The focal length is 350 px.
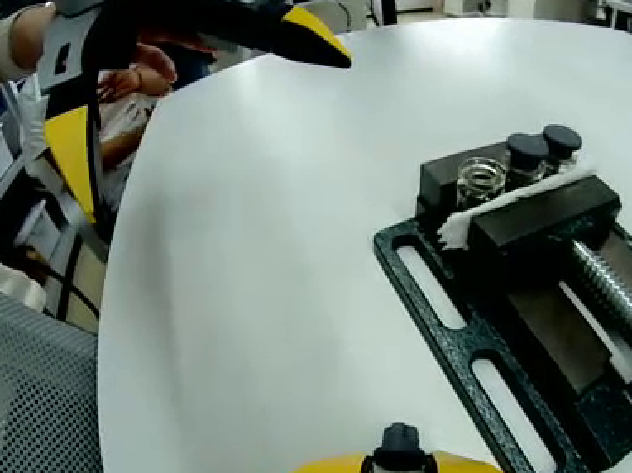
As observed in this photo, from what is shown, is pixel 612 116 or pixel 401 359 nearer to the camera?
pixel 401 359

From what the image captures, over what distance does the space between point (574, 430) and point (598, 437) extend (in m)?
0.01

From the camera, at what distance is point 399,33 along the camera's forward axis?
50.8 cm

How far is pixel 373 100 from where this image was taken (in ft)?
1.04

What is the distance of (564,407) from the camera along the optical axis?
90 mm

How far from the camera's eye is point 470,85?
314 millimetres

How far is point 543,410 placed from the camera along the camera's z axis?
9.9 cm

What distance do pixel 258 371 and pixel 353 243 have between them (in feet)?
0.28

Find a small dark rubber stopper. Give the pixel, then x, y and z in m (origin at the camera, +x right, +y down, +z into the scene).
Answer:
[399, 442], at (0.027, 0.071, 0.104)

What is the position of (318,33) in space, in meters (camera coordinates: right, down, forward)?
(-0.004, -0.112, 0.170)

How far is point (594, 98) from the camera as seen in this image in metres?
0.28

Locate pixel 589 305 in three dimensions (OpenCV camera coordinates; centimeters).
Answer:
(11.1, 2.5, 10.9)

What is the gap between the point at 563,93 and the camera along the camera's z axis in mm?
287

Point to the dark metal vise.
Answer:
(556,285)

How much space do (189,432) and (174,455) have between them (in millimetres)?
14

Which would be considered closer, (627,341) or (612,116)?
(627,341)

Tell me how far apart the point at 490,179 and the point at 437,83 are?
244mm

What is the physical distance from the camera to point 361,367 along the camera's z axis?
0.459 feet

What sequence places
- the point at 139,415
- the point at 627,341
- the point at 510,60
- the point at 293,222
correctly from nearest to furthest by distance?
the point at 627,341
the point at 139,415
the point at 293,222
the point at 510,60
